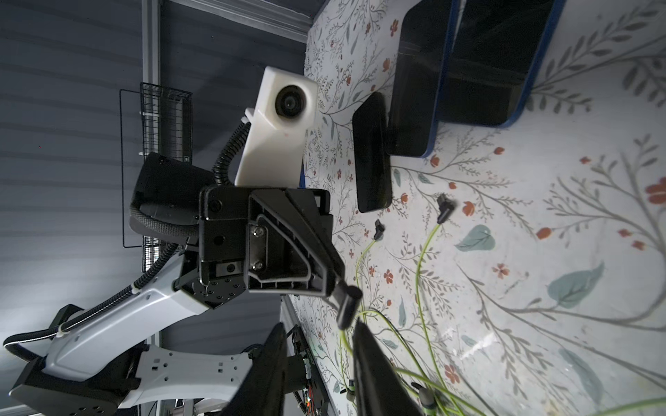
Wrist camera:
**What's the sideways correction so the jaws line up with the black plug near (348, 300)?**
10 millimeters to the right.

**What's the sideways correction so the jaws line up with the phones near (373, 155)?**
65 millimeters to the right.

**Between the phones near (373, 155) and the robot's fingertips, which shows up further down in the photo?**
The robot's fingertips.

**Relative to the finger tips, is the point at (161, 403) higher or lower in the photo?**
Lower.

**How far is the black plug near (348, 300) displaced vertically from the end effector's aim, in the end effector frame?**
12 millimeters up.

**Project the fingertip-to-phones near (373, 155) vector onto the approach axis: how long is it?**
About 243 millimeters.

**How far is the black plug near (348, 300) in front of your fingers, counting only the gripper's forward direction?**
About 6 millimeters.

